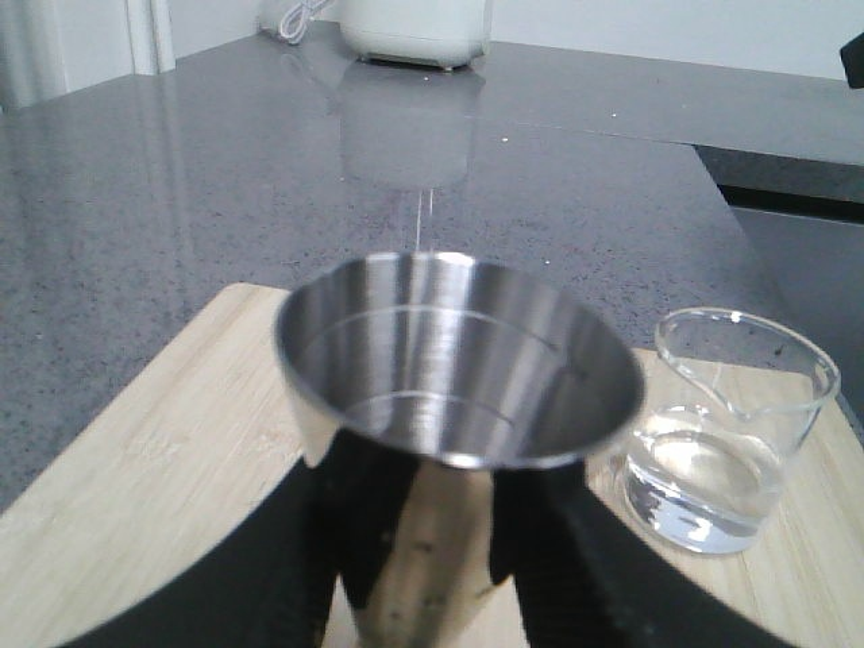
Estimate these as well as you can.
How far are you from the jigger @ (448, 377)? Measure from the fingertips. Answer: The jigger @ (448, 377) sits 0.019 meters from the gripper's fingertips.
